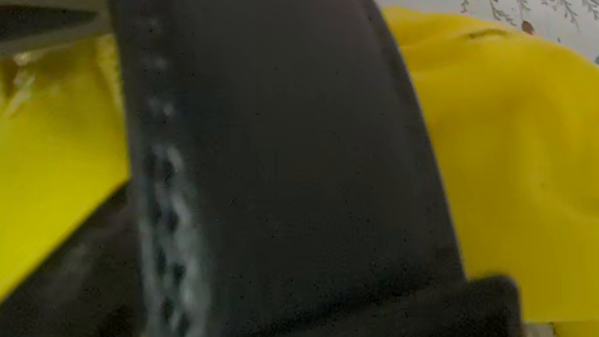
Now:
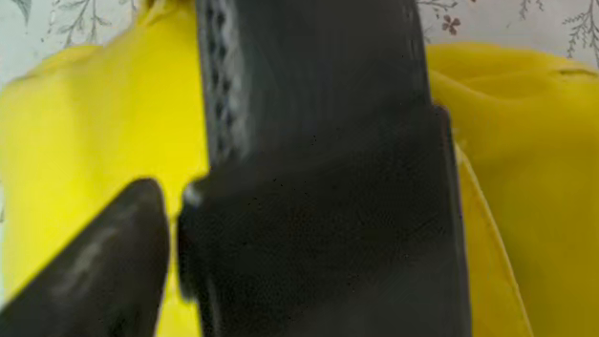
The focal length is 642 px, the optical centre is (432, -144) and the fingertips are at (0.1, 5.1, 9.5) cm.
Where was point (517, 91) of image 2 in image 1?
[431, 61]
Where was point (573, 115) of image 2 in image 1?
[490, 79]
